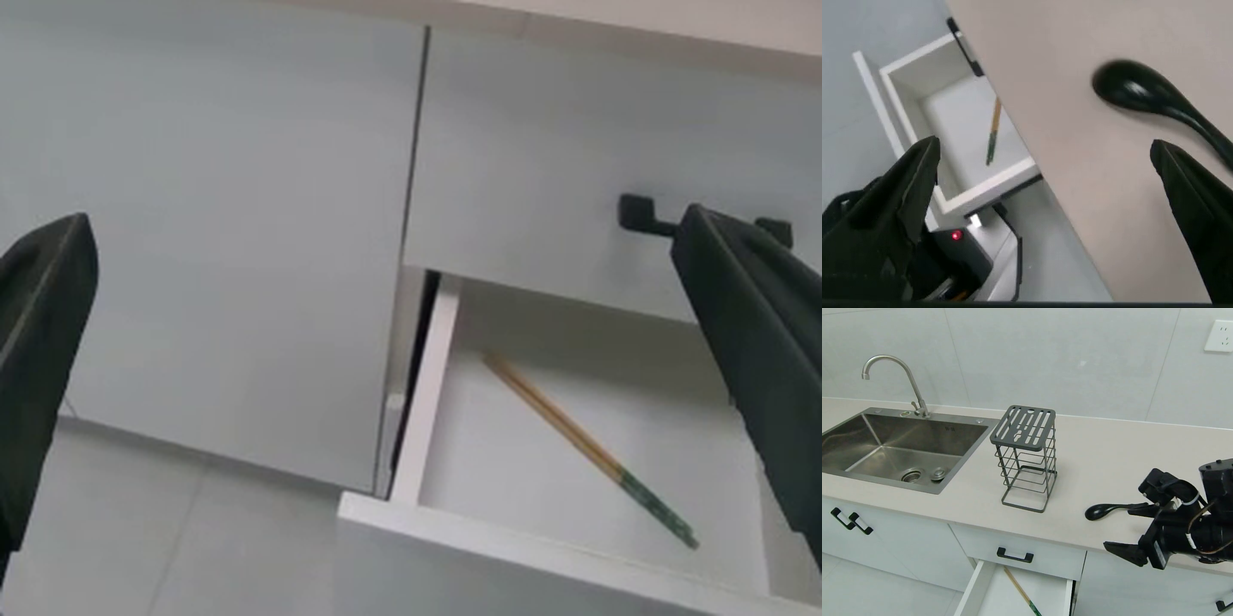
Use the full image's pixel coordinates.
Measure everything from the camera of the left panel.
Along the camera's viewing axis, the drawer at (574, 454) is six hundred seventy-eight millimetres out.
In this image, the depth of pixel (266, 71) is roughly four hundred thirty-four millimetres.
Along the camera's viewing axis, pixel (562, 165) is four hundred fifty-five millimetres out.
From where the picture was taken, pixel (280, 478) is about nine hundred sixty-seven millimetres away.
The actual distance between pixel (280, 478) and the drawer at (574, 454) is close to four hundred twenty-five millimetres.
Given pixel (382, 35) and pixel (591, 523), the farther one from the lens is pixel (591, 523).
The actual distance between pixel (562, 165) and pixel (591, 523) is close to three hundred twenty millimetres.
